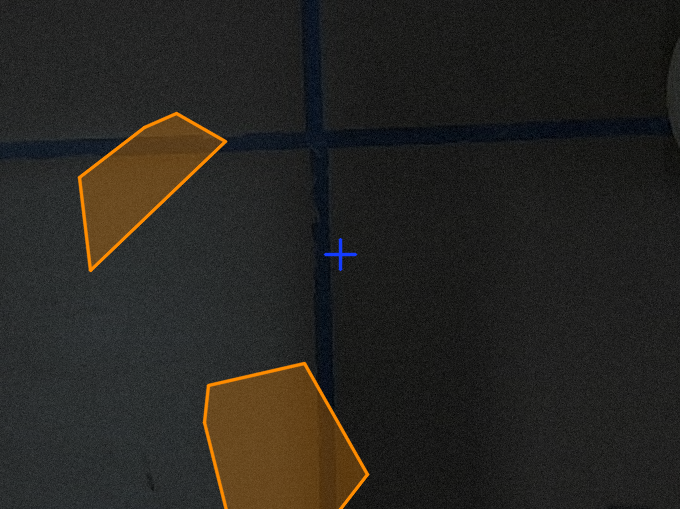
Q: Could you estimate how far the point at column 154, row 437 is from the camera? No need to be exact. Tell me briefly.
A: About 50 centimeters.
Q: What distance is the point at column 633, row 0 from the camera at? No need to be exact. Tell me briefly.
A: 49 centimeters.
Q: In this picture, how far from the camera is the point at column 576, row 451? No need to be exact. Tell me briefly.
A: Approximately 53 centimeters.
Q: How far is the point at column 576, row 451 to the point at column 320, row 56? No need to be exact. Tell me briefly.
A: Straight line: 27 centimeters.
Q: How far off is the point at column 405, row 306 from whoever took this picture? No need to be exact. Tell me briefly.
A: Depth: 50 centimeters.
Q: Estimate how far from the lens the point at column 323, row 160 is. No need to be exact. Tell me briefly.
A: Close to 49 centimeters.
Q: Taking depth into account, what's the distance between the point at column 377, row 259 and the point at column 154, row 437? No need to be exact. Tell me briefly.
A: approx 16 centimeters
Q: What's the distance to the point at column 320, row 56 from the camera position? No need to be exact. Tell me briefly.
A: Depth: 48 centimeters.
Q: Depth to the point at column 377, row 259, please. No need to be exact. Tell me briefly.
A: It's roughly 50 centimeters from the lens.
